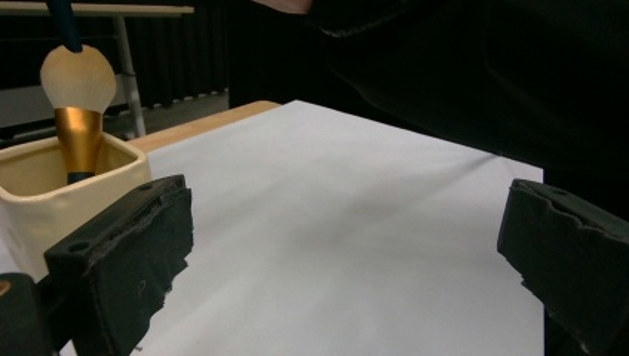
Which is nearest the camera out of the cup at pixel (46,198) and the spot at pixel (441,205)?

The cup at pixel (46,198)

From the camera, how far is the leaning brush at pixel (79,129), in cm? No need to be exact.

23 cm

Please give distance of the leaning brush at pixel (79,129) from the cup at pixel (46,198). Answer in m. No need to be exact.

0.07 m

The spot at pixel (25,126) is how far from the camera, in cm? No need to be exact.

169 cm

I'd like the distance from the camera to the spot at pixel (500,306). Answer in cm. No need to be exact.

28 cm

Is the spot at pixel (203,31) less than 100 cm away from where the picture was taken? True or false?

False

